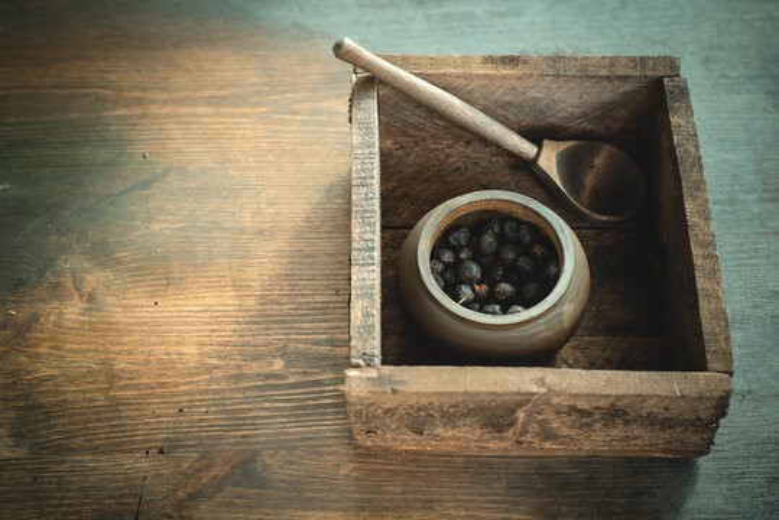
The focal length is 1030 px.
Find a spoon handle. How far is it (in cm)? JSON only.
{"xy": [435, 98], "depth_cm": 45.3}
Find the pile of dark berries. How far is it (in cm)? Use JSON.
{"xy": [495, 265], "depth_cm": 45.2}
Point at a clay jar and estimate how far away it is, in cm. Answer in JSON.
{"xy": [486, 327], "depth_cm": 41.4}
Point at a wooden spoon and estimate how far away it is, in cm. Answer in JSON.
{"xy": [555, 159], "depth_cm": 48.3}
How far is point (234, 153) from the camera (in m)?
0.548
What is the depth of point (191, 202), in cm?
53.7
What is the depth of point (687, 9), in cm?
58.6
